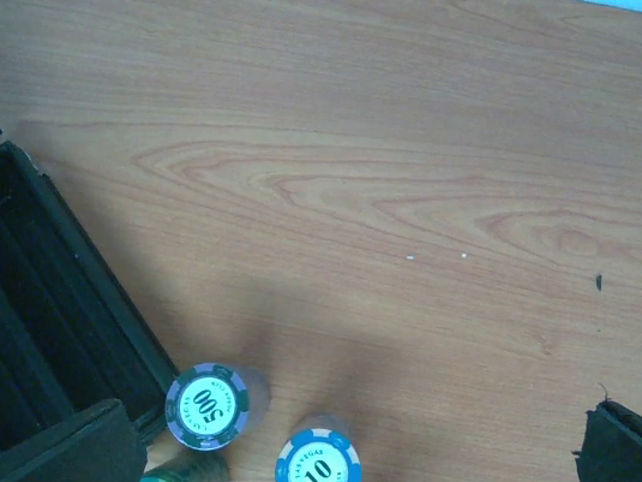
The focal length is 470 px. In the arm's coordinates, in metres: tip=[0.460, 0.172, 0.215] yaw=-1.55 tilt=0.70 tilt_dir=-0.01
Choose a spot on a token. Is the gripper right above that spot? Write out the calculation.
Token: at (216, 403)
Going straight down, the gripper lands at: (351, 395)
Gap right in the picture ≈ -0.065 m
Gap up in the picture ≈ -0.003 m
Picture right, in the arm's axes = (cos(yaw), sin(yaw)) = (cos(-1.55), sin(-1.55)) = (0.021, -1.000)
Picture up, in the arm's axes = (-sin(yaw), cos(yaw)) = (1.000, 0.021)
Move = gap right · picture right + gap up · picture up = -0.065 · (0.021, -1.000) + (-0.003) · (1.000, 0.021) = (-0.004, 0.065) m
Target = tip + move = (0.460, 0.172) + (-0.004, 0.065) = (0.456, 0.237) m
Distance to move = √((-0.004)² + 0.065²) = 0.065 m
Lined up (within 0.02 m)? 0.065 ≥ 0.02, so no
